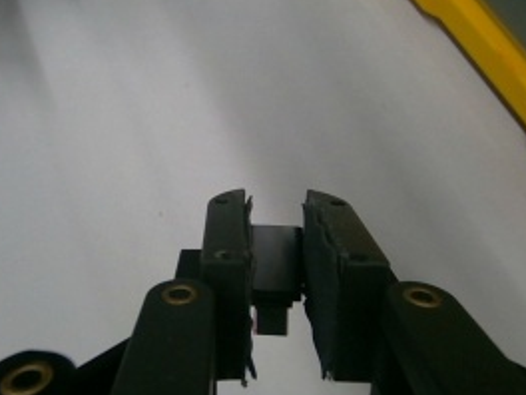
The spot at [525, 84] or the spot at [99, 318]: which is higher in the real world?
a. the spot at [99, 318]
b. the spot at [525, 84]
b.
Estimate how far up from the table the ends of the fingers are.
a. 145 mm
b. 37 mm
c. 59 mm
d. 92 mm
d.
